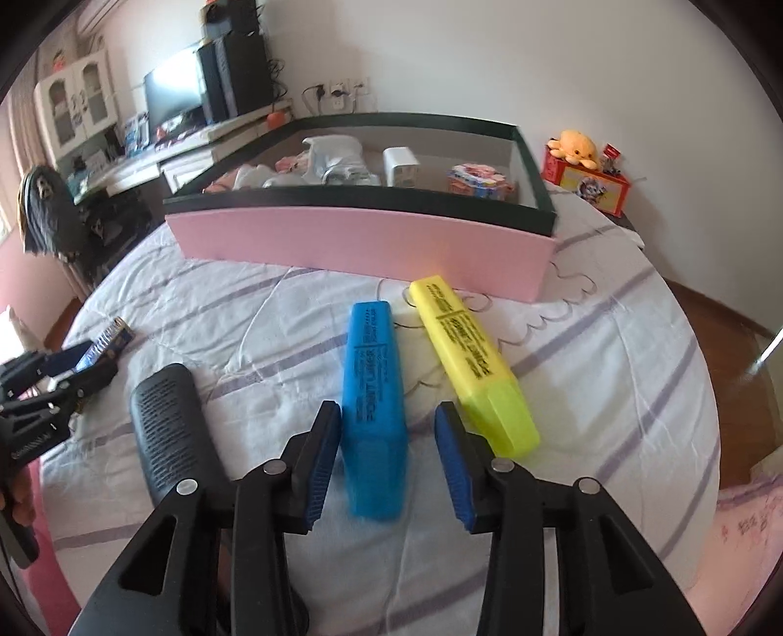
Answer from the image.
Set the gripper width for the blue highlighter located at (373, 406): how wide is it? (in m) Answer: Around 0.022 m across.
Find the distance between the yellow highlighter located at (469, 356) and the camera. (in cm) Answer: It's 12.7 cm away.
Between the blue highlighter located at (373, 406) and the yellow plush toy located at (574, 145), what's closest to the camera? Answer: The blue highlighter is nearer.
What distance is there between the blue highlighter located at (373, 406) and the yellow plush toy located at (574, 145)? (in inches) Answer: Straight line: 45.3 in.
